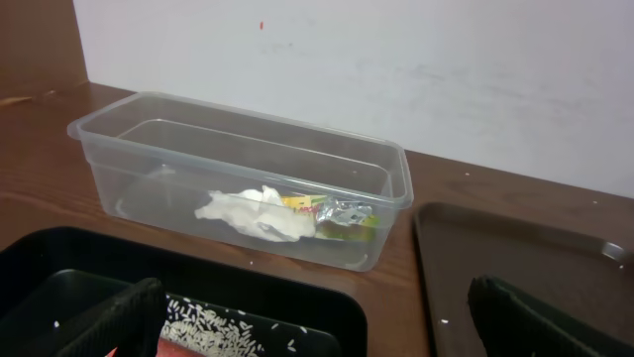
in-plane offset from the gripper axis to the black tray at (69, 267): left 21.1cm / down 11.3cm
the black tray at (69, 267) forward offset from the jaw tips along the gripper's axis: 13.8cm
